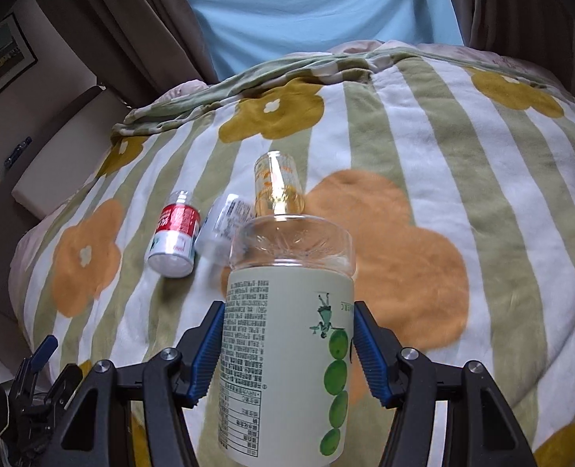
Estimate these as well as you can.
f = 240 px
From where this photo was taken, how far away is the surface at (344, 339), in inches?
It's 3.6 in away.
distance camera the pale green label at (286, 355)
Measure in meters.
It's about 0.080 m away.
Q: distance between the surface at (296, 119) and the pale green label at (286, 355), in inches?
That's roughly 17.4 in.
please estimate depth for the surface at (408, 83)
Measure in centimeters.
Roughly 37.0 cm.
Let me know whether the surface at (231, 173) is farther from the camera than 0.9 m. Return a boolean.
False
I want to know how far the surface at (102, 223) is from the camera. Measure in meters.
It's roughly 0.447 m from the lens.
